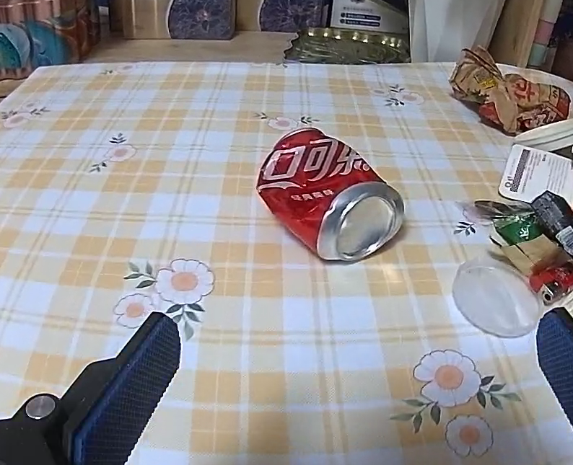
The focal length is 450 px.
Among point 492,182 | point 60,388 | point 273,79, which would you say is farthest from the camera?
point 273,79

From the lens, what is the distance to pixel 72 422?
71 millimetres

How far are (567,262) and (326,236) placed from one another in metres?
0.178

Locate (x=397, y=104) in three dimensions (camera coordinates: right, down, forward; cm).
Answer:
(12.9, -15.0, 49.6)

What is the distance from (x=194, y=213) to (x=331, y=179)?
11.1cm

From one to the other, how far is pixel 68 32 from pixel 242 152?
44.7cm

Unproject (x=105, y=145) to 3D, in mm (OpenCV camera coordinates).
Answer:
(-180, -80, 404)

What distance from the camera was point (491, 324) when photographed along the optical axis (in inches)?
10.04

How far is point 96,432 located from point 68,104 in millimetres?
493

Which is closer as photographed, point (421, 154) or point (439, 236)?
point (439, 236)

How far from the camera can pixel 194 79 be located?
528 mm

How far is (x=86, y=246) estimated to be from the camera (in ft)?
0.985

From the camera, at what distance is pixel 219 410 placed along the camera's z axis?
0.711 feet

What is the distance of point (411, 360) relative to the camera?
242 millimetres

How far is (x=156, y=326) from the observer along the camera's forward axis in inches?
4.09

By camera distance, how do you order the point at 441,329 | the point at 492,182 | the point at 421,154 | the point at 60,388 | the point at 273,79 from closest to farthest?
the point at 60,388 → the point at 441,329 → the point at 492,182 → the point at 421,154 → the point at 273,79

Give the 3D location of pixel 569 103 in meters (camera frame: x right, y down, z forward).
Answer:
(0.342, -0.154, 0.446)

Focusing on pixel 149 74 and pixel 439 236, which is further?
pixel 149 74

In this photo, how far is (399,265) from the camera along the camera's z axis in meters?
0.300

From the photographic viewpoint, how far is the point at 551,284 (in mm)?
264

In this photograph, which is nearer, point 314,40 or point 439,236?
point 439,236

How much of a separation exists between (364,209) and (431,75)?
402 millimetres

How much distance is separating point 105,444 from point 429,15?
2.245 feet
